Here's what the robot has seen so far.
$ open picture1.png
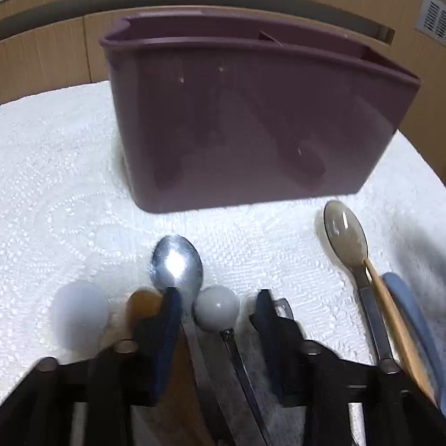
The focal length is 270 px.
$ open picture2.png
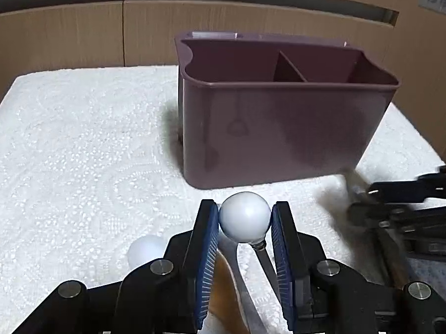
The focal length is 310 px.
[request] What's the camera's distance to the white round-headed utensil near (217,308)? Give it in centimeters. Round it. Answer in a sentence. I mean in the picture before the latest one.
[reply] The camera is 12 centimeters from the white round-headed utensil near (217,308).
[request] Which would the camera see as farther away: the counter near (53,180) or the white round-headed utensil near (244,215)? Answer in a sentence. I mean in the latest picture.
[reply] The counter is further away.
